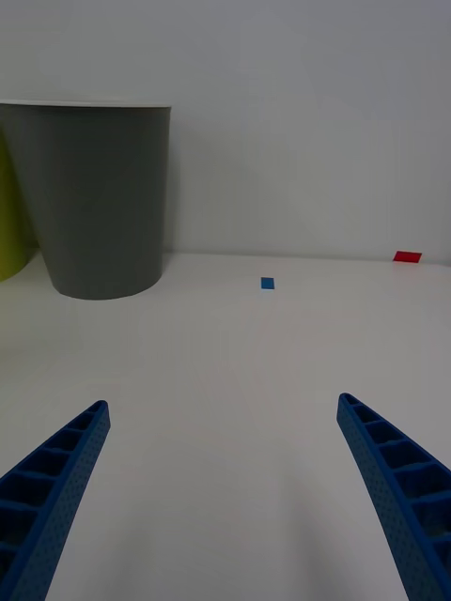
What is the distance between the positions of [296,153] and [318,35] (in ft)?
0.48

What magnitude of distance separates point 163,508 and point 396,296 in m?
0.41

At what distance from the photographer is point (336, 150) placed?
0.53 meters

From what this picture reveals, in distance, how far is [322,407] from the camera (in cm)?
32.5

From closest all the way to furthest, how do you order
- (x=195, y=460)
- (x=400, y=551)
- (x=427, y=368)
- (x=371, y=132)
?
(x=400, y=551)
(x=195, y=460)
(x=427, y=368)
(x=371, y=132)

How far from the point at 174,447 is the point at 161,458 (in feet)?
0.05

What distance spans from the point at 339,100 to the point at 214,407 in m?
0.44

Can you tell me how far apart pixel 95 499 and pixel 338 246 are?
1.660ft

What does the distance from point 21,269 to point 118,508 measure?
46.0 centimetres

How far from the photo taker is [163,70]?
0.51m

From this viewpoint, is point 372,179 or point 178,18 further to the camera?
point 372,179

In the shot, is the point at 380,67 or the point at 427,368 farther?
the point at 380,67

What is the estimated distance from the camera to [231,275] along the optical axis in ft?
1.87

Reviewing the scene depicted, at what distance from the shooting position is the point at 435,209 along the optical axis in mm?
553

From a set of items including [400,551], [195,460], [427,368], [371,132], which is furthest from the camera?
[371,132]

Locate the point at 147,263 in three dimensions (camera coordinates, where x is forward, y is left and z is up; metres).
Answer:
(0.507, 0.102, 0.055)

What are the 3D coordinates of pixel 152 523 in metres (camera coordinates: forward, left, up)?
(0.242, 0.046, -0.146)

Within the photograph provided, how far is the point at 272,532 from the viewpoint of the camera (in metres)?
0.23

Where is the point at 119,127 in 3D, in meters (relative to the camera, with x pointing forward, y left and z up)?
(0.388, 0.108, 0.187)

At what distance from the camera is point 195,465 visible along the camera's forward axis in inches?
10.99

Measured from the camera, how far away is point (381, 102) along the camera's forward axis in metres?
0.50

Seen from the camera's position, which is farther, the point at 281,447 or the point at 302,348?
the point at 302,348

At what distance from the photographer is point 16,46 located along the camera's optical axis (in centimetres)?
52.1
